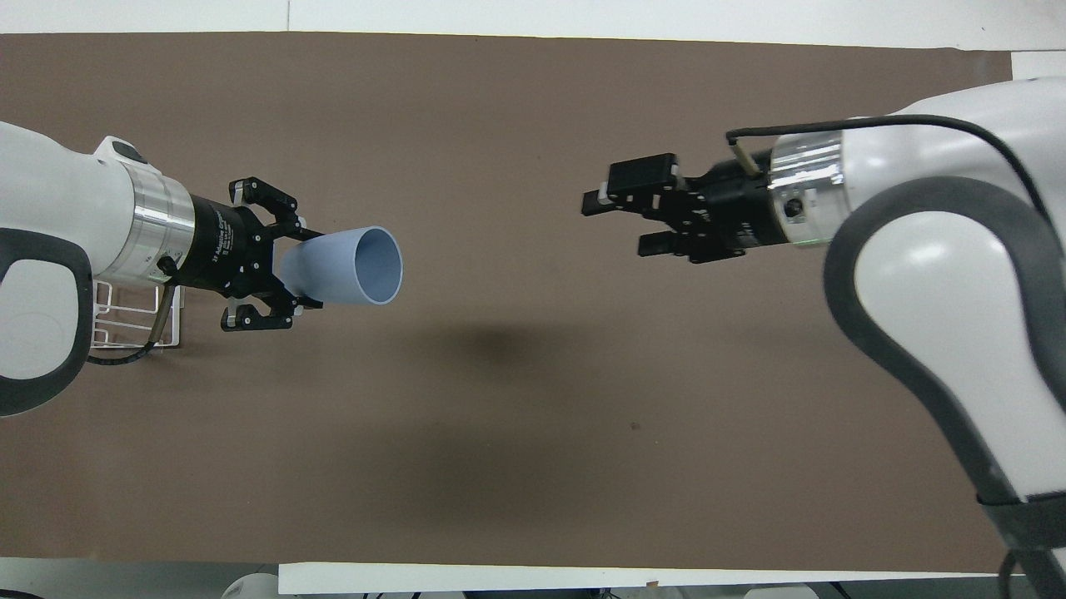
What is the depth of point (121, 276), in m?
0.400
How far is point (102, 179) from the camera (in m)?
0.371
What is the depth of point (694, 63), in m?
0.883
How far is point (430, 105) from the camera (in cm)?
88.0
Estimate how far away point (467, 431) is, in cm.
83.8
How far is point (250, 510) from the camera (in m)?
0.815
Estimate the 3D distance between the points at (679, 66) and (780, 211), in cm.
56.0
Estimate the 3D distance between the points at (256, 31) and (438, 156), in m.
0.347
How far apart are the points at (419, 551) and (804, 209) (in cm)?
69.7
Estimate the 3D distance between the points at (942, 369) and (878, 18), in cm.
85.8
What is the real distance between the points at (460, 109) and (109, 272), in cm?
59.0
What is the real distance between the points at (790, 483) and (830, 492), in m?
0.059
